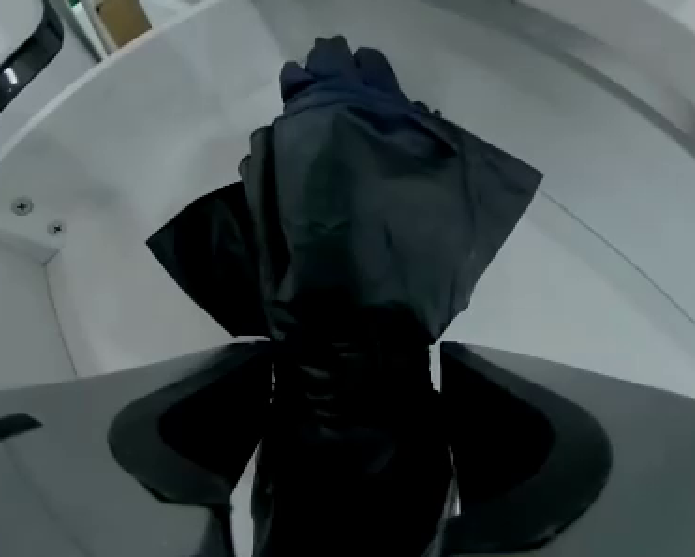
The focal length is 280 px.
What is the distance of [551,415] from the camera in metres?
0.057

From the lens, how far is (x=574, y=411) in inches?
2.21

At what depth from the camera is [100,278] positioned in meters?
0.216

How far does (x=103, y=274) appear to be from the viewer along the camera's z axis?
0.216 meters

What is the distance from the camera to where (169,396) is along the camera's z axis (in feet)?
0.230

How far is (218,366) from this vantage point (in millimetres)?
90

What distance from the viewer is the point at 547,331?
0.498 feet

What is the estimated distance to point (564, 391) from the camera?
64mm

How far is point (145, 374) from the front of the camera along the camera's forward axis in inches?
3.12
